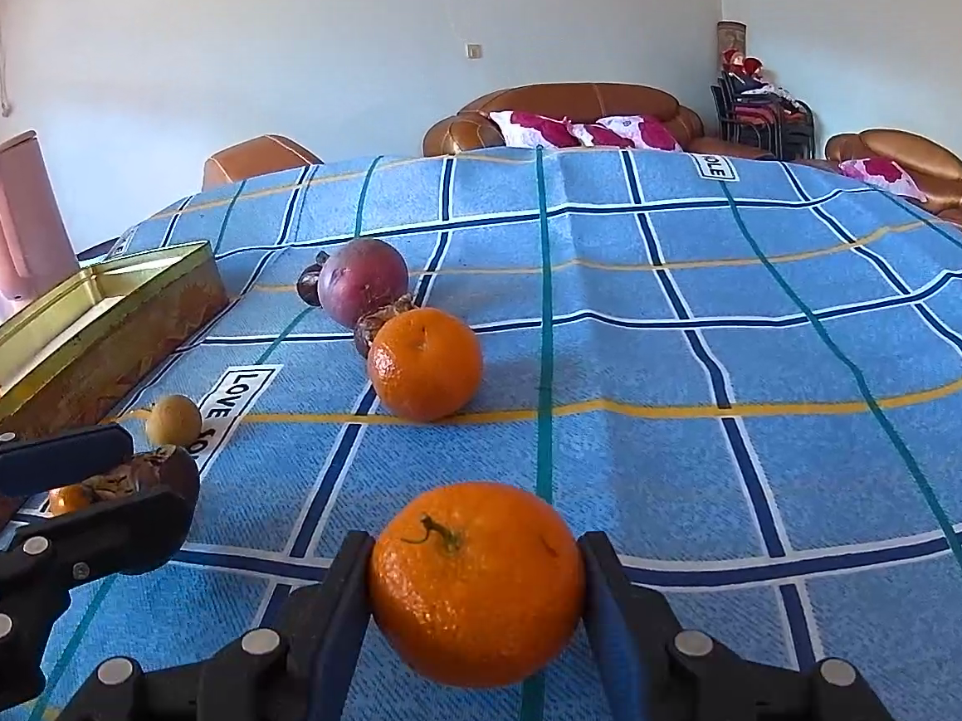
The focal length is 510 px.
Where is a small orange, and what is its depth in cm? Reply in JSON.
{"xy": [477, 580], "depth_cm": 9.1}
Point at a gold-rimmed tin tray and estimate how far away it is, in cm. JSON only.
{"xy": [67, 355], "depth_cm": 21.7}
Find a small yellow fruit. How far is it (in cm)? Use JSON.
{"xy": [173, 422], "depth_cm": 20.1}
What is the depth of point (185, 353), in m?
0.292
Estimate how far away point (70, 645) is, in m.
0.124
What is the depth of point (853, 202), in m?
0.300
